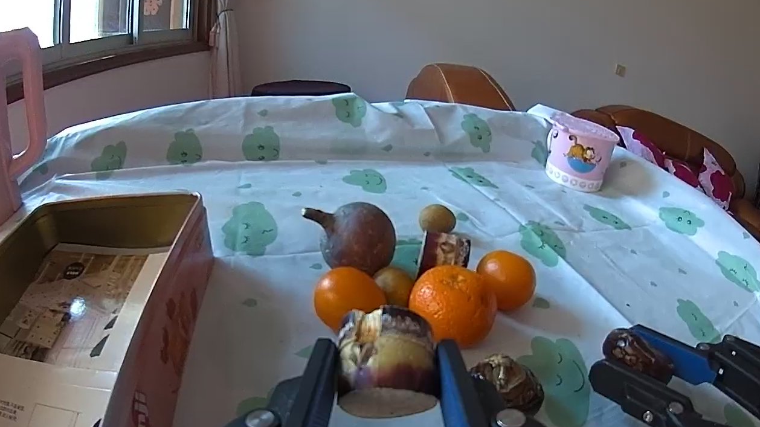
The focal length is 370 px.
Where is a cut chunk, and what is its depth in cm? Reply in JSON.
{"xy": [387, 365], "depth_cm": 10.1}
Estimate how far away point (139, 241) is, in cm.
22.3
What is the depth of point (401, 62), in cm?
224.3
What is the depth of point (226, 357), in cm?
16.6
